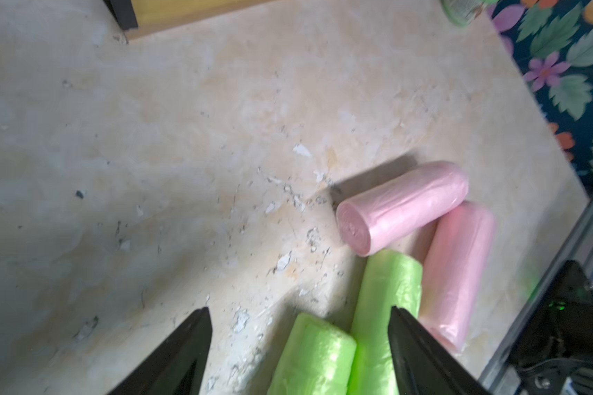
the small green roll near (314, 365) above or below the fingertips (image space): Below.
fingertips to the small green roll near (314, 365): 9.1 cm.
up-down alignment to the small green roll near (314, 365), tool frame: 8.6 cm down.
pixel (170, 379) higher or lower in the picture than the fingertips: Lower.
